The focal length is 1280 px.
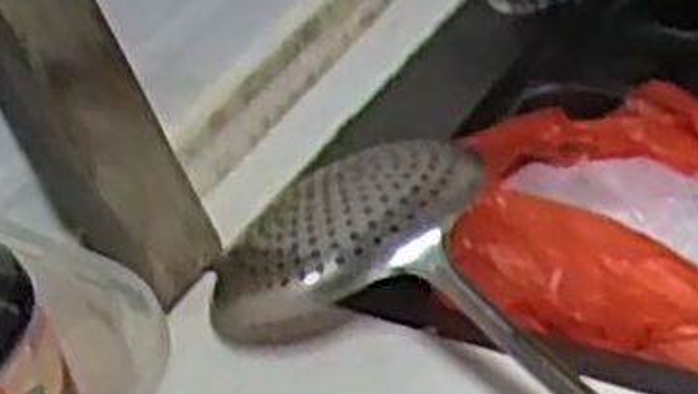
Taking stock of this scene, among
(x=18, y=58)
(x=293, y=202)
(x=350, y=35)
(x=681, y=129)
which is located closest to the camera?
(x=18, y=58)

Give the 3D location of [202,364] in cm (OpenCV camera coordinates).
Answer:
(-7.6, 8.8, 69.6)

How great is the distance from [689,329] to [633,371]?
1.82 inches

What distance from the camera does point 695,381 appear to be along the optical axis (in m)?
0.612

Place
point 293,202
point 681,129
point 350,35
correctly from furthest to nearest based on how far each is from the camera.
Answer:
1. point 350,35
2. point 681,129
3. point 293,202

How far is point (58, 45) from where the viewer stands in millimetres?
660

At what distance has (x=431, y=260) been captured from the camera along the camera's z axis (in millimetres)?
628

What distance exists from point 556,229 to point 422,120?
212 millimetres

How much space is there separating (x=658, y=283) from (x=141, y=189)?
0.913ft

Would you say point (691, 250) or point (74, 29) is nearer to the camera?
point (74, 29)

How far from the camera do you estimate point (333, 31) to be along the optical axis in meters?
0.911

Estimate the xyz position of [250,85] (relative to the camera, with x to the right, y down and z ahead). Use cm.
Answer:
(-6.3, -7.2, 83.9)

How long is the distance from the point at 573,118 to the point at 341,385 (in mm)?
278

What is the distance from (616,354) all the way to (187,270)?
246mm

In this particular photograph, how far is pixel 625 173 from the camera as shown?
79.1 centimetres

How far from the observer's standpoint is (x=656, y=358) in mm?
654

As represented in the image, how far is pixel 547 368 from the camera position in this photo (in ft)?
1.964

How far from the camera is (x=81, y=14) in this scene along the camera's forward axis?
0.663 meters

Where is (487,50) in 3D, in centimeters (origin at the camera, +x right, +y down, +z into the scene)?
(9.9, -10.5, 90.6)

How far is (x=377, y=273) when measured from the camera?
25.23 inches

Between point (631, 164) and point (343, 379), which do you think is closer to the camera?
point (343, 379)

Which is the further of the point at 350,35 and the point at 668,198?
the point at 350,35

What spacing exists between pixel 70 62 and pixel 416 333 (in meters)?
0.226
